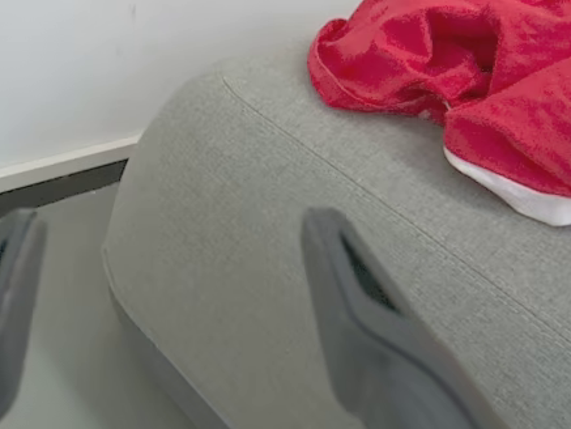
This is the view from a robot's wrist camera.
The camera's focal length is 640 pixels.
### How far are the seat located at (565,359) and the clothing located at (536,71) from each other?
0.162 m

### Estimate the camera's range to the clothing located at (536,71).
0.407 m

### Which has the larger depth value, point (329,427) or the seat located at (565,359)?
point (329,427)

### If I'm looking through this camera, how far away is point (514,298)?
0.380 m

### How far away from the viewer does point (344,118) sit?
0.440 m

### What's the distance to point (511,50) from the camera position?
0.403 m

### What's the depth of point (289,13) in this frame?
0.892 m

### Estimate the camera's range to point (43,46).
0.583 m

